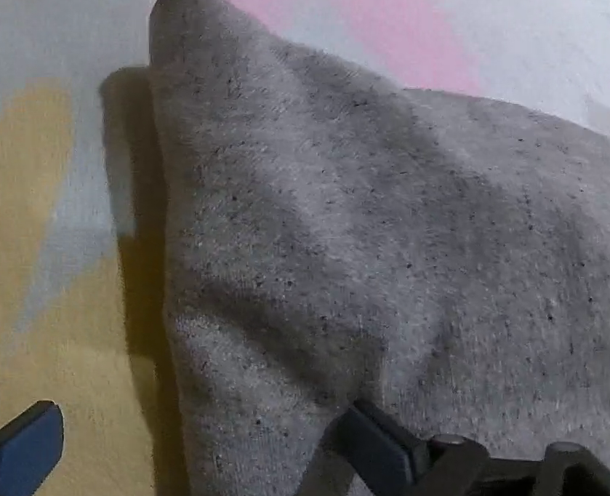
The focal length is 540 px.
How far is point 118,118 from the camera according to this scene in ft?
0.648

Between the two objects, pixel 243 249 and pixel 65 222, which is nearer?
pixel 243 249

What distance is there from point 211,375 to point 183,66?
95 millimetres

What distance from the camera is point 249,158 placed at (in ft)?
0.491

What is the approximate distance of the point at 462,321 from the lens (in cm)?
15.5

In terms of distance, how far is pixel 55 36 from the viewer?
0.682 feet

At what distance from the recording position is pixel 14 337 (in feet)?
0.504

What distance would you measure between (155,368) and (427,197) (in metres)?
0.102

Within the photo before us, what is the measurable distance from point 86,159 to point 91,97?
0.031m

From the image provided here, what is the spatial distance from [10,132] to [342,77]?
125 mm

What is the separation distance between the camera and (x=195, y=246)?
0.142 m

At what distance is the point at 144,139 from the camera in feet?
0.646

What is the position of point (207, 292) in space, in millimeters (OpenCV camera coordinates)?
(-25, 11, 139)

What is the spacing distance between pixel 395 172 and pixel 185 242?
6.8cm

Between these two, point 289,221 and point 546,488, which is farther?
point 289,221

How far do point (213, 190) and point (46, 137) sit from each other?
8.6 centimetres

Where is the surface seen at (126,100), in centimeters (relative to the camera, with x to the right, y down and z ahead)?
(-7.0, -6.0, 20.2)

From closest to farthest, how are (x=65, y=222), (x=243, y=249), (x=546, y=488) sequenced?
1. (x=546, y=488)
2. (x=243, y=249)
3. (x=65, y=222)

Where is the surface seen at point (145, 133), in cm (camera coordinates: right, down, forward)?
(-6.0, -4.5, 19.8)

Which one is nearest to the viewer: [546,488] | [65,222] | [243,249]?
[546,488]

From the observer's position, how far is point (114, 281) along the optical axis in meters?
0.172

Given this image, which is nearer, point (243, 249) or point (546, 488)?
point (546, 488)

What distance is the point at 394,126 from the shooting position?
17.1cm
